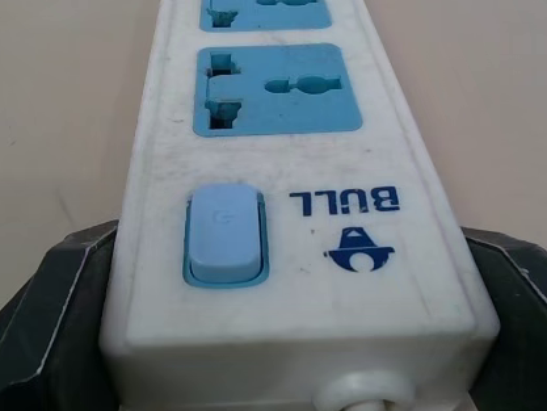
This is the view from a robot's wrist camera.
Can you estimate how far the small blue logo seen at (364, 247) is from the long white blue-socketed power strip seen at (281, 149) (inches)? A rough figure will do. Return JSON.
Answer:
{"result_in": 1}
How far away from the viewer does the long white blue-socketed power strip seen at (281, 149) sit (inches)? A rough figure will do. Return JSON.
Answer:
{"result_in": 4}
Estimate, in the real 3D scene, the distance from the spot at (29, 218) to the spot at (341, 134). Report lengths in inches. A rough figure will do. Return JSON.
Answer:
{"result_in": 3}
What's the depth of the small blue logo seen at (364, 247) in this frame (inches)? A rough figure will do. Return JSON.
Answer:
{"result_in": 3}
Depth estimate for the spot at (530, 351), please. Report lengths in inches. A rough figure will do. Return JSON.
Answer:
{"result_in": 3}
which is deeper the spot at (341, 134) or the blue switch seen at (224, 234)
Return JSON.
Answer:
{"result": "spot at (341, 134)"}
